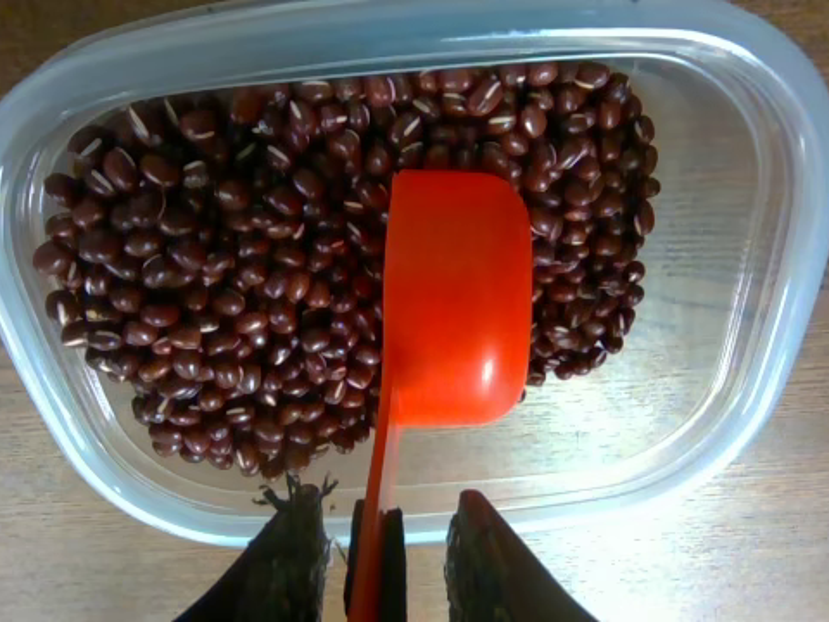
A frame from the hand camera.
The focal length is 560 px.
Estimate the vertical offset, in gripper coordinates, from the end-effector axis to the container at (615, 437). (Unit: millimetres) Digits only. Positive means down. 68
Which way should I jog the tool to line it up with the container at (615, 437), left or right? right
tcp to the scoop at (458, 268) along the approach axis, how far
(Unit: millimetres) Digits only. 30
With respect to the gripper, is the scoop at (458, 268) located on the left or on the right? right
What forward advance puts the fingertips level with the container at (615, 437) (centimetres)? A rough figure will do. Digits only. 11
